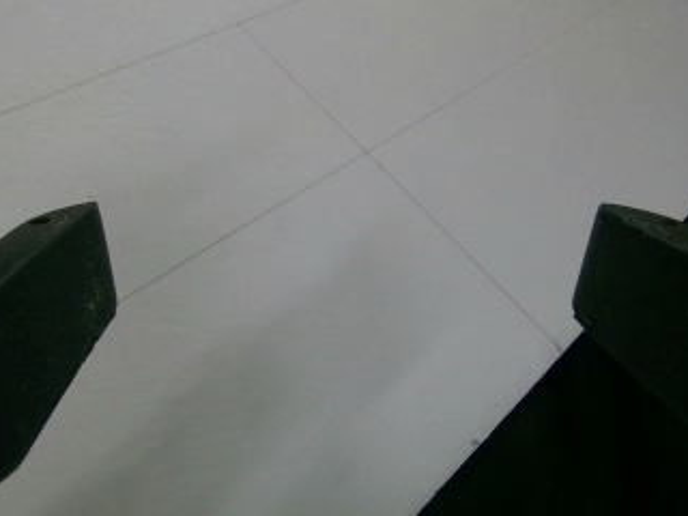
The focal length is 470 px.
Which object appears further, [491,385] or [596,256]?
[491,385]

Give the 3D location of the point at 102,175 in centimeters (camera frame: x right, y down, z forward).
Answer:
(-9.0, -3.1, 16.8)

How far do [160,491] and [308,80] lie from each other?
0.17m

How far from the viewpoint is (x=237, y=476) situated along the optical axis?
133mm

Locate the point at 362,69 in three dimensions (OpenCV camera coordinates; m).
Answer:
(0.008, -0.089, 0.221)

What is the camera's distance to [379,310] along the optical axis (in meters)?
0.17

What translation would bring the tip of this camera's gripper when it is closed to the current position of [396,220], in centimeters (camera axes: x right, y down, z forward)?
(2.3, -1.0, 7.9)

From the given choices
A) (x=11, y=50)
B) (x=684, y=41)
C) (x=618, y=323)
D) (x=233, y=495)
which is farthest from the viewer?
(x=684, y=41)

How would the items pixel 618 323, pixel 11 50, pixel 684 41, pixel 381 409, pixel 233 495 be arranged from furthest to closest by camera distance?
pixel 684 41 → pixel 11 50 → pixel 381 409 → pixel 233 495 → pixel 618 323

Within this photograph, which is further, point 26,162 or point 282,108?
point 282,108

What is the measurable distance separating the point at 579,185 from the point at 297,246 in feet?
0.44

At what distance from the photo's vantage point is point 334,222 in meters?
0.18

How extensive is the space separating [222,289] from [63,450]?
66 millimetres

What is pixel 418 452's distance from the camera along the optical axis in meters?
0.15

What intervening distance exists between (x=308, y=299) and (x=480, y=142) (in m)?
0.11

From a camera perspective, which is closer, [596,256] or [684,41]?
[596,256]

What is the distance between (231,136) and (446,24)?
0.454 ft

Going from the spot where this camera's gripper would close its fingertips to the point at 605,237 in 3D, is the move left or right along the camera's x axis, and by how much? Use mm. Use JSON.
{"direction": "right", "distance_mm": 48}

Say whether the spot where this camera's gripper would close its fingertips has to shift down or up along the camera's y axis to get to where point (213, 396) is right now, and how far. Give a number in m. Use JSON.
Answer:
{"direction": "down", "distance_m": 0.047}

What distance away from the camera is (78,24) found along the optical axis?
19.9 cm

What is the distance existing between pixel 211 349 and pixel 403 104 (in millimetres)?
140

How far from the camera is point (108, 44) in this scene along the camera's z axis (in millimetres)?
197

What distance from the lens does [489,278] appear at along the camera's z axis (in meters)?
0.18

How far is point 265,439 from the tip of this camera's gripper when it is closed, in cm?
7.0

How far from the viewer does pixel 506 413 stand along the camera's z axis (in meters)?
0.16

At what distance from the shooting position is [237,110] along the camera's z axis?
19.5cm

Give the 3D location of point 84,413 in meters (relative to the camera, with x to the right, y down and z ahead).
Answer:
(-0.076, 0.046, 0.131)
